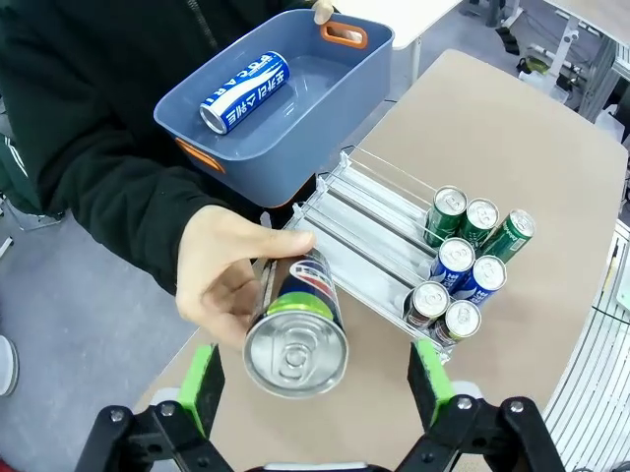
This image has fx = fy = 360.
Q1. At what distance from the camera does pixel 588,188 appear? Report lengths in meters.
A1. 0.638 meters

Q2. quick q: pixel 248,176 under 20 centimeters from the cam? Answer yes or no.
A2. no

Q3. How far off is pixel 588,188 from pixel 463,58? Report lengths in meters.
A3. 0.486 meters

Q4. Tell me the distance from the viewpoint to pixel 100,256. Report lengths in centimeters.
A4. 174.1 centimeters

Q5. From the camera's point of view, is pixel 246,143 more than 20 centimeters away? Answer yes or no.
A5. yes

